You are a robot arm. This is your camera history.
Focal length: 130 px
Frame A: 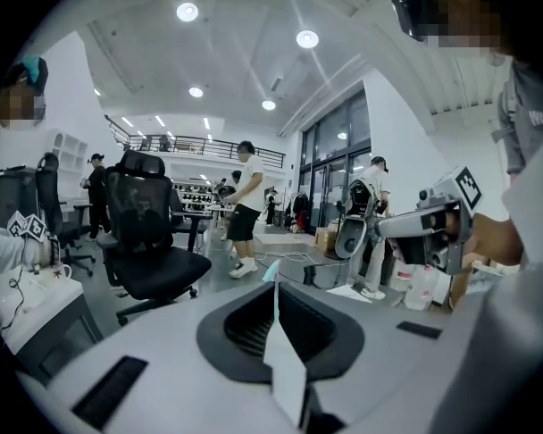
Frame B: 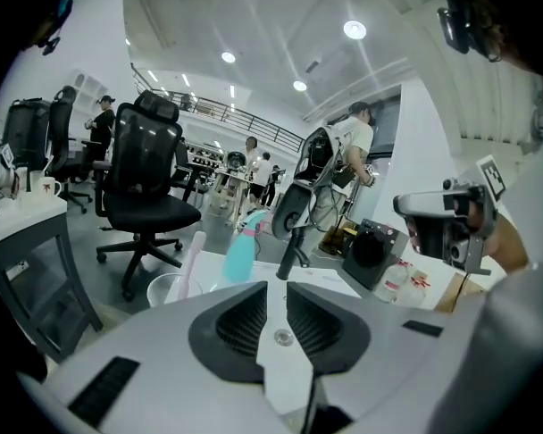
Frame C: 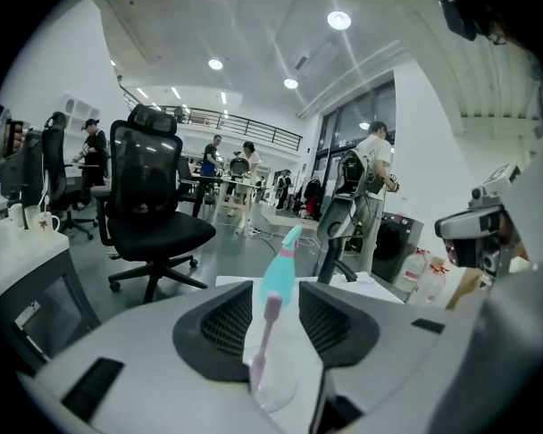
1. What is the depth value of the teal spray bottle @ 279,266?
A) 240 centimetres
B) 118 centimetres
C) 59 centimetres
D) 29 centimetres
D
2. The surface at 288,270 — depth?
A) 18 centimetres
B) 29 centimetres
B
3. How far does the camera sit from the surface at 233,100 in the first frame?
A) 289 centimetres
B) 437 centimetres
B
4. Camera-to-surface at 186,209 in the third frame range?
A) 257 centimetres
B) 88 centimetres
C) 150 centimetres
A
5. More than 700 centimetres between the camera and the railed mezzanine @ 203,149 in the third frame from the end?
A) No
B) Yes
A
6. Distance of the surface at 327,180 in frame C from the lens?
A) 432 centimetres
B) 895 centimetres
A
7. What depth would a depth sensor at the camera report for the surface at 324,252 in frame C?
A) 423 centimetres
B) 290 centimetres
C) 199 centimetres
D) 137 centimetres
C
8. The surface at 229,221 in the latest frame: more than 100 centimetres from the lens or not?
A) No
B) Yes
B
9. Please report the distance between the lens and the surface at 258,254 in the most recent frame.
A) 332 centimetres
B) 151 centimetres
B
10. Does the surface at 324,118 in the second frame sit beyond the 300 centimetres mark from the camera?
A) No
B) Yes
B
